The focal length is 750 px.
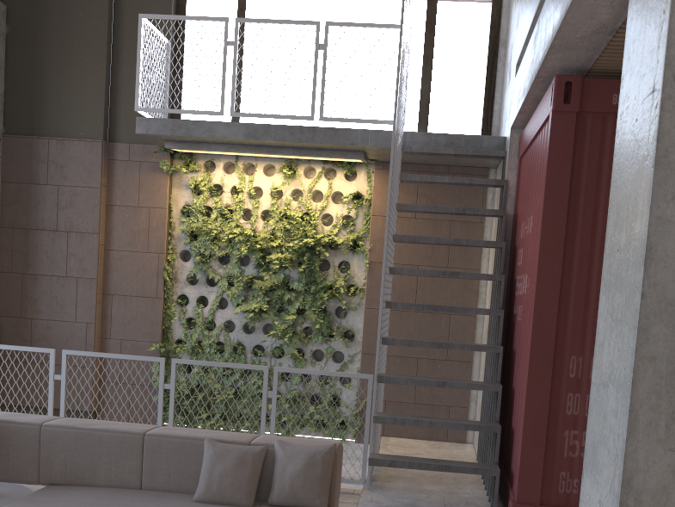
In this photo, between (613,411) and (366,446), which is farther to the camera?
(366,446)

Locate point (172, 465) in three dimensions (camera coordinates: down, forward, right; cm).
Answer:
(121, 423, -95)

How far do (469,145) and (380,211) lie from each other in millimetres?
1319

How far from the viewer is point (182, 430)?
4.44 metres

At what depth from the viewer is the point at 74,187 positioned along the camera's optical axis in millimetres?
8648

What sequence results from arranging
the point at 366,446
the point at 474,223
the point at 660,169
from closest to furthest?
1. the point at 660,169
2. the point at 366,446
3. the point at 474,223

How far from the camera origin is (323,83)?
761 cm

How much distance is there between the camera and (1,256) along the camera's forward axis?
8.72 metres

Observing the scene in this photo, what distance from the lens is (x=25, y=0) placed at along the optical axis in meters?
8.83

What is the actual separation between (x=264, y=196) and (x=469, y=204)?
228 cm

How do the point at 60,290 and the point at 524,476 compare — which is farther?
the point at 60,290

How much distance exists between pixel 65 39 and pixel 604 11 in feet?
21.2

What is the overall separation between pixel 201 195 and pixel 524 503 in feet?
17.1

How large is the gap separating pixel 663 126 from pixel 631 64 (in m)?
0.48

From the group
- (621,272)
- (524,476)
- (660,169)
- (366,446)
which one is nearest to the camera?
(660,169)

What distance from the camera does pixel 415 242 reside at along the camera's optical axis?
263 inches

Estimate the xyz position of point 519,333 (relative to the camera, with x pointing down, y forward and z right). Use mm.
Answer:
(624, 5847, 1430)

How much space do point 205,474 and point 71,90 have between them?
5.94 meters

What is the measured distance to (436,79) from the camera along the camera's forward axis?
8512 mm

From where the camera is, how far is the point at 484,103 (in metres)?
8.41

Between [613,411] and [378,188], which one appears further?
[378,188]

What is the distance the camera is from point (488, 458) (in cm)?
613

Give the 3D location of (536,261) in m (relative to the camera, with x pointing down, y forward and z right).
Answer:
(0.06, 5.36, 1.41)
